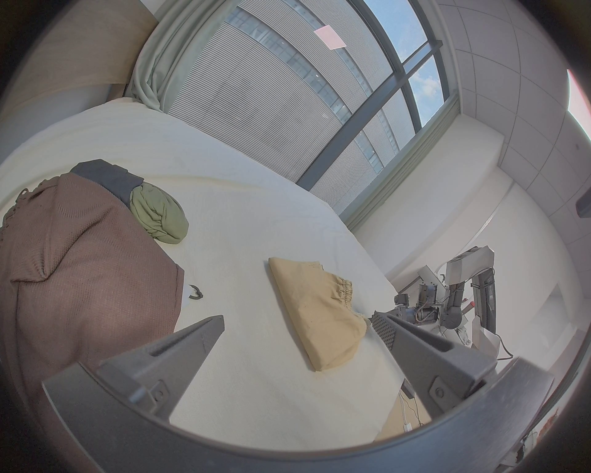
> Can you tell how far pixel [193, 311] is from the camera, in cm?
19.0 cm.
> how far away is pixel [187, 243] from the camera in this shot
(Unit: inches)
10.2 in.
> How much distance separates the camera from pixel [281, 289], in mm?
320 mm.
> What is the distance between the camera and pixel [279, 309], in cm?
29.9 cm.
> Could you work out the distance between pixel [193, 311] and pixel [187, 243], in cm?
12.8 cm.
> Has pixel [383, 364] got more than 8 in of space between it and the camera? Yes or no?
Yes.
